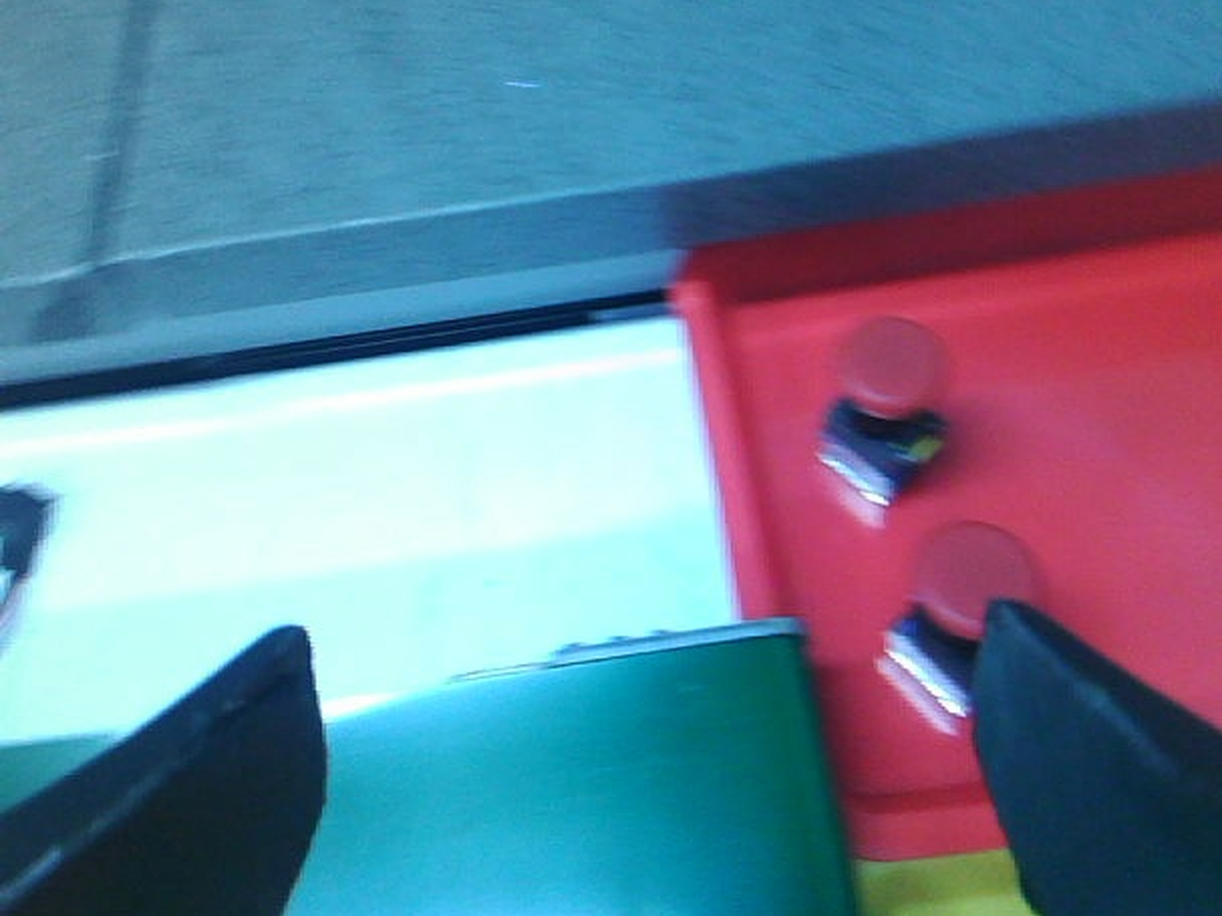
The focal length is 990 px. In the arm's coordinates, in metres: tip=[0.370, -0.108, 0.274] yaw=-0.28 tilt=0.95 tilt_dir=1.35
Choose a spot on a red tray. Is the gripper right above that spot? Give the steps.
Red tray: pixel (1112, 321)
Going straight down, the gripper lands at: (723, 914)
Gap right in the image ≈ 0.176 m
Gap up in the image ≈ 0.228 m
Image right, in the arm's axes = (cos(yaw), sin(yaw)) = (cos(-0.28), sin(-0.28)) = (0.961, -0.276)
Image up, in the arm's axes = (-sin(yaw), cos(yaw)) = (0.276, 0.961)
Move = gap right · image right + gap up · image up = 0.176 · (0.961, -0.276) + 0.228 · (0.276, 0.961) = (0.232, 0.171) m
Goal = tip + move = (0.370, -0.108) + (0.232, 0.171) = (0.602, 0.063) m
Distance to move = √(0.232² + 0.171²) = 0.288 m
Lined up (within 0.02 m)? 0.288 ≥ 0.02, so no
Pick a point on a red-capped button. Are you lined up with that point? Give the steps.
Red-capped button: pixel (973, 564)
Going straight down, the gripper lands at: (723, 914)
Gap right in the image ≈ 0.081 m
Gap up in the image ≈ 0.091 m
Image right, in the arm's axes = (cos(yaw), sin(yaw)) = (cos(-0.28), sin(-0.28)) = (0.961, -0.276)
Image up, in the arm's axes = (-sin(yaw), cos(yaw)) = (0.276, 0.961)
Move = gap right · image right + gap up · image up = 0.081 · (0.961, -0.276) + 0.091 · (0.276, 0.961) = (0.103, 0.065) m
Goal = tip + move = (0.370, -0.108) + (0.103, 0.065) = (0.473, -0.043) m
Distance to move = √(0.103² + 0.065²) = 0.122 m
Lined up (within 0.02 m)? 0.122 ≥ 0.02, so no
